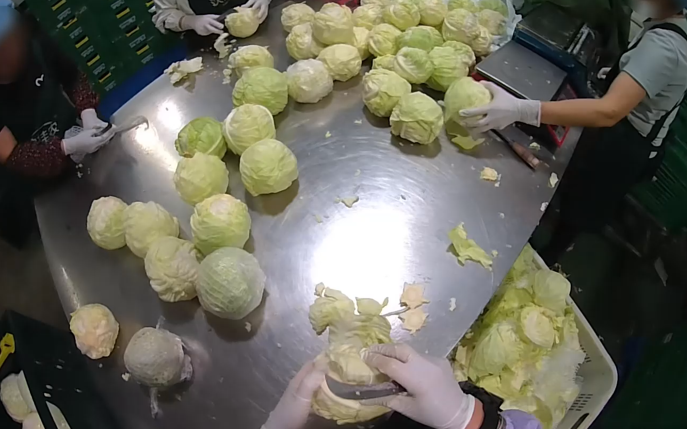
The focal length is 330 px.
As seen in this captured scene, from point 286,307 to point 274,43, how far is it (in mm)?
1147

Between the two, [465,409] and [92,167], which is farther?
[92,167]

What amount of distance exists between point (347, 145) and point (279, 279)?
362 mm

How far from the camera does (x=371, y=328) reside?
54.8 centimetres

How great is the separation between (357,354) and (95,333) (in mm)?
545

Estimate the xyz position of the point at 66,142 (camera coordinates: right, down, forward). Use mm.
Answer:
(-897, -265, 772)

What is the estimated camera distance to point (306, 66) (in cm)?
79.8

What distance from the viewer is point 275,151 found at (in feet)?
2.129

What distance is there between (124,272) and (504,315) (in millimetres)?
976

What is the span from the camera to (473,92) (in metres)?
0.671

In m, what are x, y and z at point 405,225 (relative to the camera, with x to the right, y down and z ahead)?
(0.131, 0.021, 0.682)

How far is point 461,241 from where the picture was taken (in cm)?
63.7

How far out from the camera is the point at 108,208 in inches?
24.75

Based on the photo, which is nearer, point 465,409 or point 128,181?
point 465,409

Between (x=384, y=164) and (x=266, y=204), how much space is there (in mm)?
289

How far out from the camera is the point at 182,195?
2.140 feet

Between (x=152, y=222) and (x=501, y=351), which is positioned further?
(x=501, y=351)

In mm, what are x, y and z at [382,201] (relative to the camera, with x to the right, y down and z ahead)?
(85, -29, 713)

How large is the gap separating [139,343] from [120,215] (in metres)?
0.302

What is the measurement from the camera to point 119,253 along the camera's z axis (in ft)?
2.256

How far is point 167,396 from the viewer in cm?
51.6

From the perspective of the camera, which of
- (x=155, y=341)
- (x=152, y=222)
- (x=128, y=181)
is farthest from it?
(x=128, y=181)

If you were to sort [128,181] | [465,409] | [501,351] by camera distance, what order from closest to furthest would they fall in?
[465,409] < [501,351] < [128,181]
